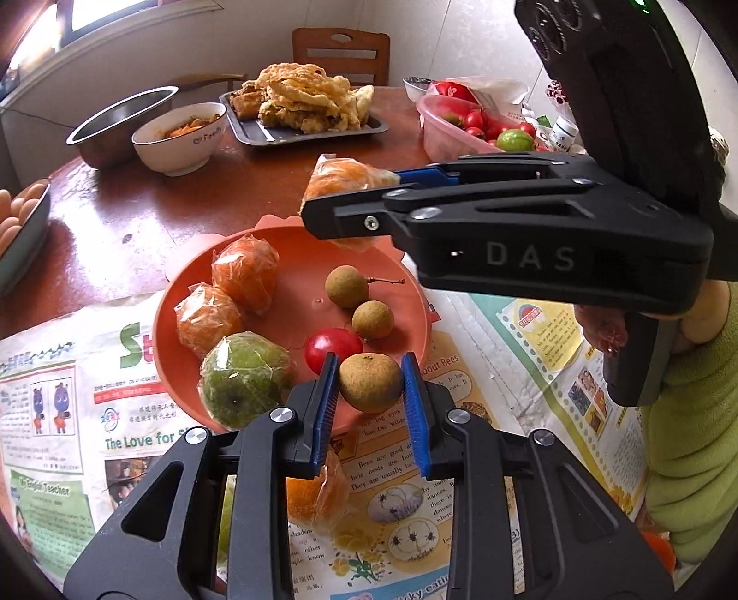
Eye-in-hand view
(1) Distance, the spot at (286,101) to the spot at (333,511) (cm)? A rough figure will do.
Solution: About 41 cm.
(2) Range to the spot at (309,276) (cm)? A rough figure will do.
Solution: About 19 cm.
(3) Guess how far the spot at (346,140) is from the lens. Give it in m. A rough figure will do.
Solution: About 0.33 m.
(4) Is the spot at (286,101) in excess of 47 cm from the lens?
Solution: No.
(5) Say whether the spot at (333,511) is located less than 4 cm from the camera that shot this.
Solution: No.
